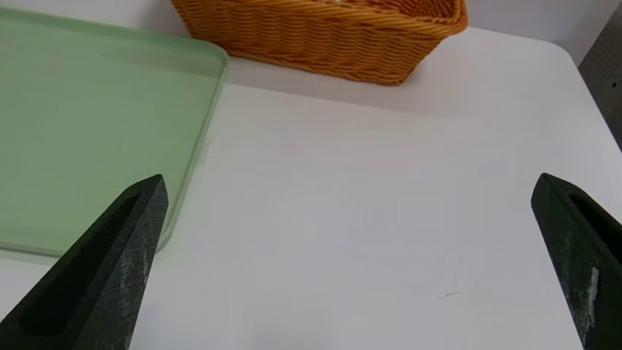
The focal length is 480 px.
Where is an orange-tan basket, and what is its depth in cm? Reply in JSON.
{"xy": [318, 37], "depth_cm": 44.0}
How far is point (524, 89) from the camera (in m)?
0.518
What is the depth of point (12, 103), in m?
0.392
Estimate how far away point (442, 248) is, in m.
0.359
